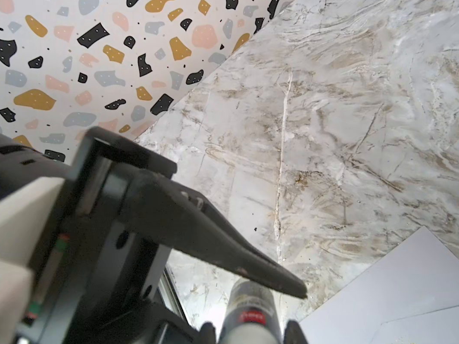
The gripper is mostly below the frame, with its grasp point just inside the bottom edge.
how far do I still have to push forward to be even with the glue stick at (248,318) 6 millimeters
